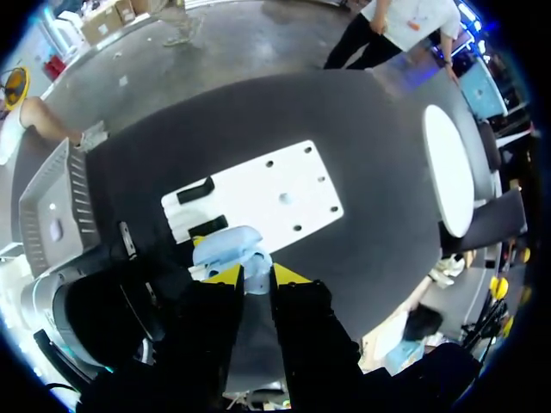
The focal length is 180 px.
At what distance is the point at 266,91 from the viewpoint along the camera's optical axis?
1.112 ft

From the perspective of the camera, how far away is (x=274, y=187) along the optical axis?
12.24 inches

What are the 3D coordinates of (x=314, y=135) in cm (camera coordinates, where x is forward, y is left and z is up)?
(34.1, -10.1, 13.1)

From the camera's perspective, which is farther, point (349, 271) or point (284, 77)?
point (284, 77)

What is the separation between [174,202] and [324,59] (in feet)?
5.890

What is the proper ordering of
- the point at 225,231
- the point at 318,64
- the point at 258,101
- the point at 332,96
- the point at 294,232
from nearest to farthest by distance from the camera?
1. the point at 225,231
2. the point at 294,232
3. the point at 258,101
4. the point at 332,96
5. the point at 318,64

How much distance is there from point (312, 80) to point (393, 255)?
46.0 cm

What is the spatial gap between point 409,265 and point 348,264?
8.65 inches

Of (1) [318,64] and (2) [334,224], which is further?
(1) [318,64]

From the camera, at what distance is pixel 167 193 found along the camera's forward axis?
0.287m

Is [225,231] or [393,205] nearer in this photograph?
[225,231]

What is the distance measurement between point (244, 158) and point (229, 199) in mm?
77

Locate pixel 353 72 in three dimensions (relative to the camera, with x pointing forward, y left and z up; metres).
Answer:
(0.384, -0.258, 0.371)

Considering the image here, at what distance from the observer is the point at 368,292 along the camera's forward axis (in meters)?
0.321

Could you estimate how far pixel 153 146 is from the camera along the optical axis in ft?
0.956

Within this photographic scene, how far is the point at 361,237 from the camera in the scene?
1.086 feet

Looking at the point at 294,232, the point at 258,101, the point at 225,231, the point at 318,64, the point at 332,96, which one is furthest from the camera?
the point at 318,64

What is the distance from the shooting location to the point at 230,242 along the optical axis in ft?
0.362

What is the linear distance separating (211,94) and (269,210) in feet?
0.874

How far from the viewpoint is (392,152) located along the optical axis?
369 mm

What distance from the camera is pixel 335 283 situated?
0.313m

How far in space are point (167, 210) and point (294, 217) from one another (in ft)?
0.714

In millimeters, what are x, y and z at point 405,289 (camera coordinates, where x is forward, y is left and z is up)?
(337, -378, -240)
